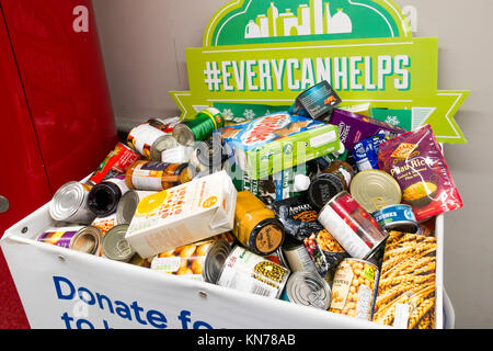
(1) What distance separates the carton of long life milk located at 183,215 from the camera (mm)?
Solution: 771 mm
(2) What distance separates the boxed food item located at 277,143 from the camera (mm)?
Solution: 868 mm
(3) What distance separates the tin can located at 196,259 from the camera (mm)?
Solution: 769 mm
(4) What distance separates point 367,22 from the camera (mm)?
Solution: 1007 mm
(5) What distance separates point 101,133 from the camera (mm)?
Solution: 1163 mm
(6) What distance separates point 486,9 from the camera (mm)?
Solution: 933 mm
